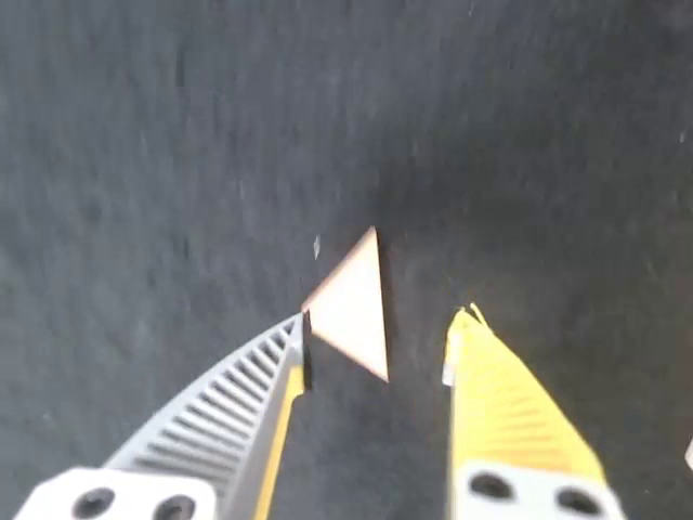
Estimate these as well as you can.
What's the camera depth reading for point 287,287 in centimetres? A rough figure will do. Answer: I'd estimate 15 cm.
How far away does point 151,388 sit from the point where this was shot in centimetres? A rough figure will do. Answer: It's about 16 cm away.
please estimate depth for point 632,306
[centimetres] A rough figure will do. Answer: I'd estimate 15 cm.
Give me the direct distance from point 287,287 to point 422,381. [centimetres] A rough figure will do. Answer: approx 5 cm
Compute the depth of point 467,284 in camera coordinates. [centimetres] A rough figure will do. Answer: 15 cm.
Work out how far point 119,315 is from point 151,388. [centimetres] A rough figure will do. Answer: Roughly 3 cm.
